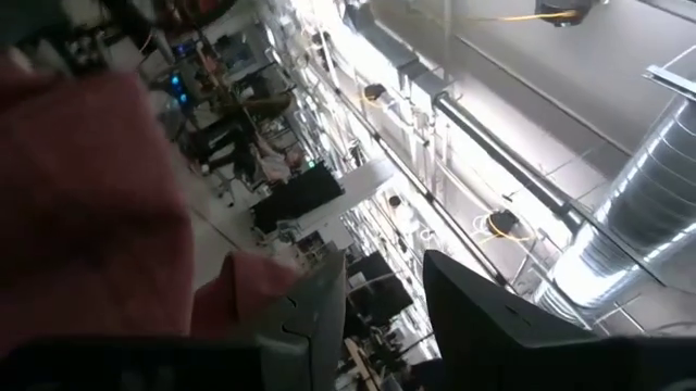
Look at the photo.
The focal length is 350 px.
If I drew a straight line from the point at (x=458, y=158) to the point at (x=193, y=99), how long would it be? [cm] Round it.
321 centimeters
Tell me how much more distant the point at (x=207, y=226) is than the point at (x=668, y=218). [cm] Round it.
195 centimeters
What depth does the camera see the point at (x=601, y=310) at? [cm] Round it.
303 centimeters
